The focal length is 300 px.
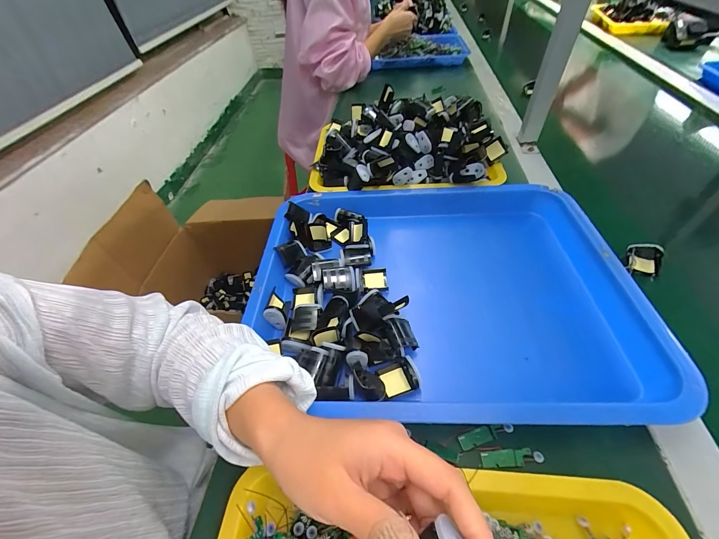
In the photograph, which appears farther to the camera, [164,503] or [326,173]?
[326,173]

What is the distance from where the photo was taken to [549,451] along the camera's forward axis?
28.0cm

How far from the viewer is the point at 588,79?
76.38 inches

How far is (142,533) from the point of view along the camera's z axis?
8.85 inches

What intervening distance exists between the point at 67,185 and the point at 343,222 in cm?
148.5

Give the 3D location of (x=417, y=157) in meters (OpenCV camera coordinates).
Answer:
(0.096, -0.185, 0.502)

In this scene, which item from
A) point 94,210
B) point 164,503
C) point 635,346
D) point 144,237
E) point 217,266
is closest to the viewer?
point 164,503

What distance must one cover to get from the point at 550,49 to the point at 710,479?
0.594 metres

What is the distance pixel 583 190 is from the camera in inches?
67.32

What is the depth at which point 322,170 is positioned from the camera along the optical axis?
533mm

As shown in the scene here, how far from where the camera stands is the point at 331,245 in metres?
0.454

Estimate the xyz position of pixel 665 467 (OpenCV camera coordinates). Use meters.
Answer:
(0.261, 0.169, 0.260)

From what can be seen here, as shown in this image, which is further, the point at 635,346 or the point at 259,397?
the point at 635,346

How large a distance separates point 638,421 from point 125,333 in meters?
0.425

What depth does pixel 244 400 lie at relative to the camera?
0.696 feet

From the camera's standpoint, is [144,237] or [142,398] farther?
[144,237]

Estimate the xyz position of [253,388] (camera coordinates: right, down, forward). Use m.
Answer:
(-0.075, 0.085, 0.217)

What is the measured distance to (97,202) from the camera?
4.443ft

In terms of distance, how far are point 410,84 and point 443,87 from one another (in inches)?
3.62

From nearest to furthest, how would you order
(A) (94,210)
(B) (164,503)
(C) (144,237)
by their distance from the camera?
(B) (164,503) → (C) (144,237) → (A) (94,210)

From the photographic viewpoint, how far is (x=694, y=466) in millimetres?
259

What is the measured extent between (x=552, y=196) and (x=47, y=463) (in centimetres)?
58.5

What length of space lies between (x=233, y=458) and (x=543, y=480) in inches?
9.33
